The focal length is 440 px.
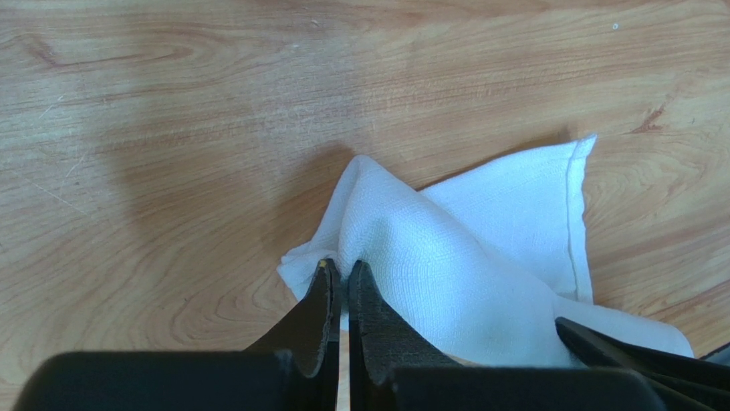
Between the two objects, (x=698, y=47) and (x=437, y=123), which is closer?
(x=437, y=123)

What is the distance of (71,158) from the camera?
121mm

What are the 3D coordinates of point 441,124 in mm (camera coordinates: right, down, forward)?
(30, -32, 174)

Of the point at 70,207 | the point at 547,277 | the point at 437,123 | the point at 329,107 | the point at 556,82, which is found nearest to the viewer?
the point at 70,207

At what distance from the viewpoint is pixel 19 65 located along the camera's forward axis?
11.0cm

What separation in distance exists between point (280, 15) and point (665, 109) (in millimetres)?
208

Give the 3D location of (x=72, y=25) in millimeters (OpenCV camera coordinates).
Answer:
(-78, -48, 113)

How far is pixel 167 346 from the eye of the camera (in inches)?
5.93

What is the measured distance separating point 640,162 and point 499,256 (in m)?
0.106

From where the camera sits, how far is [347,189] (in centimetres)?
15.8

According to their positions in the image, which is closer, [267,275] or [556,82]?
[267,275]

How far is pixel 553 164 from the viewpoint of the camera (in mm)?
206

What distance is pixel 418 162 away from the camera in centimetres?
17.4

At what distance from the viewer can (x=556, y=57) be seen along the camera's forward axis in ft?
0.620

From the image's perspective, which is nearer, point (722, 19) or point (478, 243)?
point (478, 243)

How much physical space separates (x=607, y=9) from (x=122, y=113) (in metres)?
0.198

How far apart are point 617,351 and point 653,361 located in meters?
0.014

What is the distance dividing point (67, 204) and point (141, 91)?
40mm

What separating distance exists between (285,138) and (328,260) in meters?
0.044

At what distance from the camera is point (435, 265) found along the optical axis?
0.161 m

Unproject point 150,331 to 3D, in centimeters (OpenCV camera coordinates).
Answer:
(-7.5, 4.4, 14.6)

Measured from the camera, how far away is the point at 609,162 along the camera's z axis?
0.226m

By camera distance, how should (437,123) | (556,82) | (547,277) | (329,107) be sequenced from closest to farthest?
(329,107)
(437,123)
(556,82)
(547,277)
